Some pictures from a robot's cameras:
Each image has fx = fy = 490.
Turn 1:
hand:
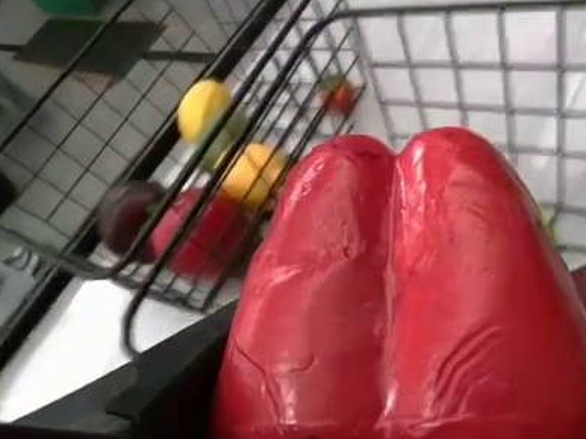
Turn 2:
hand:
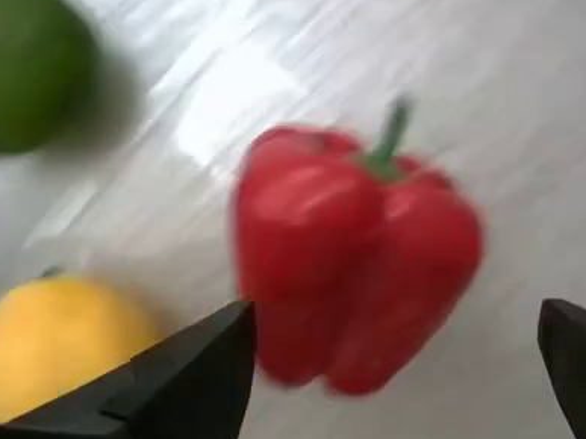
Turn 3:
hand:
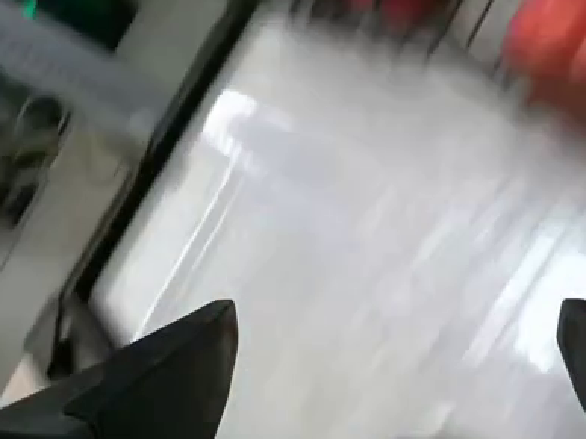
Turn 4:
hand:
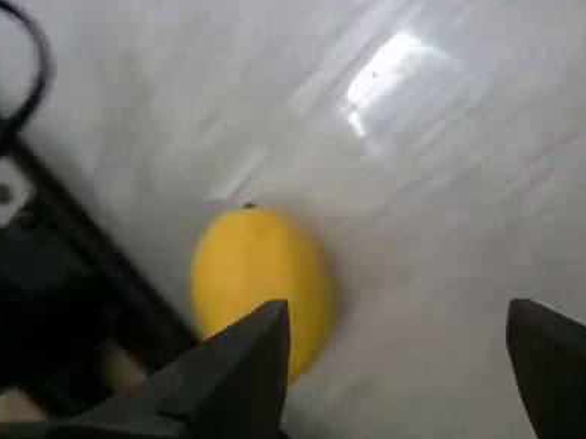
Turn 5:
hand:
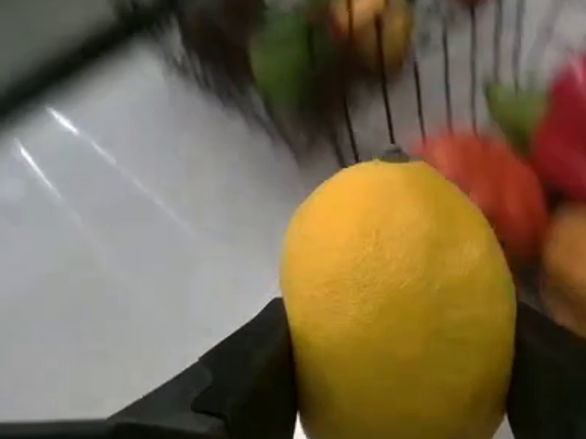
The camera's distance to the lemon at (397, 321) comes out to eight centimetres.
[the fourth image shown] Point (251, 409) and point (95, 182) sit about nineteen centimetres from each other.
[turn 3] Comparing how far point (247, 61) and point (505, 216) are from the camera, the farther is point (247, 61).
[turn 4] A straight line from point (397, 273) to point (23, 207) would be sixteen centimetres long.
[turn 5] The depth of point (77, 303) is thirty centimetres.
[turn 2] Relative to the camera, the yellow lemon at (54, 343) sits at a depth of thirteen centimetres.
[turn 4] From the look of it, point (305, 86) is twenty-one centimetres from the camera.
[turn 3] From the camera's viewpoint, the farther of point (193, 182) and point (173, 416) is point (193, 182).
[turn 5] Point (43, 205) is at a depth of thirty-four centimetres.
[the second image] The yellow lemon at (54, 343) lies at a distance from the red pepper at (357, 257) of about eight centimetres.
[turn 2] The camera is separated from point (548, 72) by seventeen centimetres.
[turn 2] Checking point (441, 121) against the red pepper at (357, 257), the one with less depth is the red pepper at (357, 257).
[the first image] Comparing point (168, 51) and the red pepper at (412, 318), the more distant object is point (168, 51).
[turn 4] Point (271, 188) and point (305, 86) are five centimetres apart.
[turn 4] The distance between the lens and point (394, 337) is twenty-one centimetres.
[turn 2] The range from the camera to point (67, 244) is eighteen centimetres.
